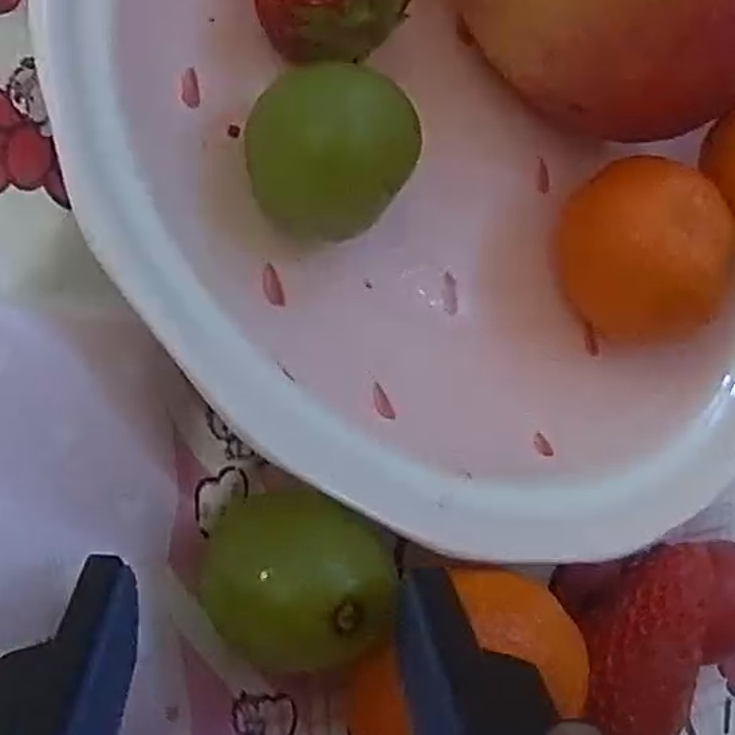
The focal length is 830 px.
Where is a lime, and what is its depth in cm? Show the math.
Location: (299, 582)
Edges: (297, 484), (297, 675)
Span in the image = 675 - 484 = 191 px
Physical span: about 3.0 cm
Distance = focal length * physical span / span in the image = 830 * 3.0 / 191 = 13.0 cm
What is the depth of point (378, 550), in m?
0.125
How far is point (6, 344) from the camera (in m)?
0.123
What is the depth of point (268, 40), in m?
0.159
